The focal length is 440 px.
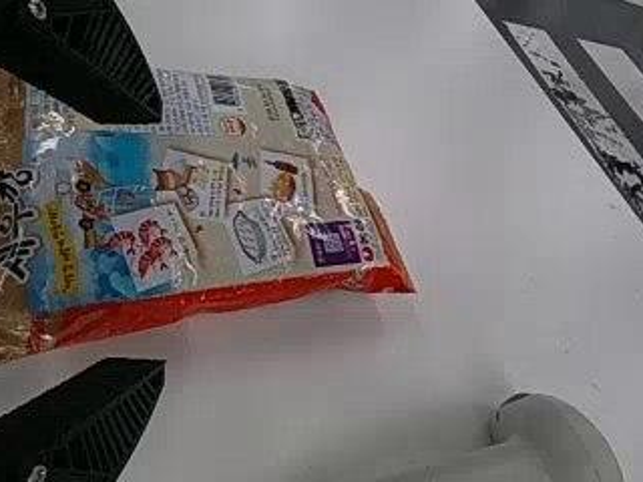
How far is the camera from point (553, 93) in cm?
233.8

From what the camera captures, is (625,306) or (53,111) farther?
(625,306)

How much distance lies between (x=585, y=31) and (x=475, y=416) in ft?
12.154

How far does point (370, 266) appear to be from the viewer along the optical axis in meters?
0.244

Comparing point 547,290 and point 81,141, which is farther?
point 547,290

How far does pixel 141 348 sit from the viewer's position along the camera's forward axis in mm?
216

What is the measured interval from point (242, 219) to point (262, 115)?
0.254 ft

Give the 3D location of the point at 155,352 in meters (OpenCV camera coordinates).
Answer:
(-0.082, 0.055, 0.217)

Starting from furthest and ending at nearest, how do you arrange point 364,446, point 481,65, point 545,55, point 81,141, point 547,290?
point 545,55 > point 481,65 > point 547,290 > point 364,446 > point 81,141

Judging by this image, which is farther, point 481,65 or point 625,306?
point 481,65

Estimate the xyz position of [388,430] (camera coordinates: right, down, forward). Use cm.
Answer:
(3.7, 10.6, 24.2)

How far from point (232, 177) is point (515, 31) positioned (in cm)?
291.6

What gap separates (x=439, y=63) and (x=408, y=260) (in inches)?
10.96

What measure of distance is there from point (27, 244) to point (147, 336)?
7.0 cm

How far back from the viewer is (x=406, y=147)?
1.257 ft

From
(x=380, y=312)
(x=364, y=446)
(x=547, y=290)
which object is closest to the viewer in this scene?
(x=364, y=446)

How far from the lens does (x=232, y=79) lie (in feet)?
0.892

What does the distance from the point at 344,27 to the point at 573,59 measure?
114.40 inches

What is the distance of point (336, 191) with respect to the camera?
0.259 m

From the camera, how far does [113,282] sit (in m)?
0.189

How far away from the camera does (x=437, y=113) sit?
0.430m

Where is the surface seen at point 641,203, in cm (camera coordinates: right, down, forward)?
(155.0, -18.0, 207.4)

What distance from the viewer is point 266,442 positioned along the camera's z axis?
21.5 cm
